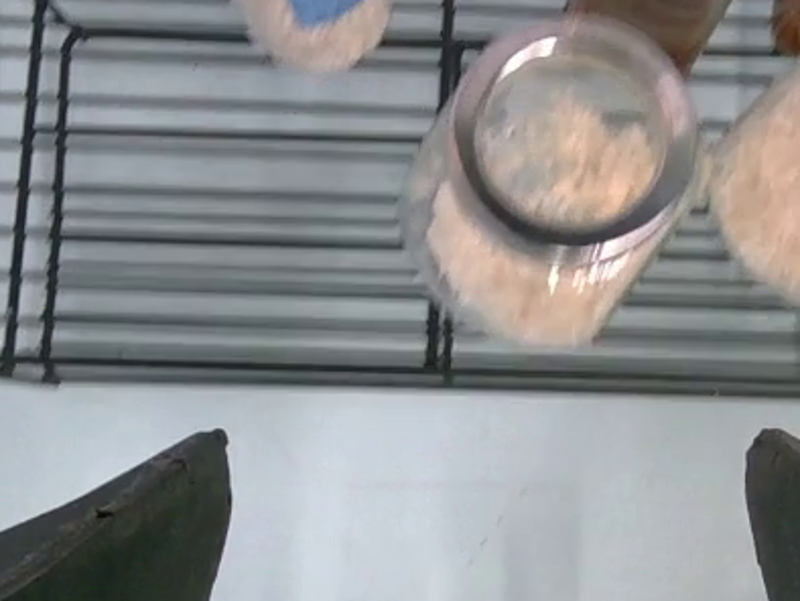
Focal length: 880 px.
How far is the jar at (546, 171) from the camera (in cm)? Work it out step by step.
Physical span: about 7.0 cm
Opposite edges: (450, 103), (655, 249)
Apparent span = sqrt((655 - 450)^2 + (249 - 103)^2) = 252 px
Depth = focal length * physical span / apparent span = 880 * 7.0 / 252 = 24.4 cm
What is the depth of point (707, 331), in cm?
48.2
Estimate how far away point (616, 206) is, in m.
0.24
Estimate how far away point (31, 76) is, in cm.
44.4
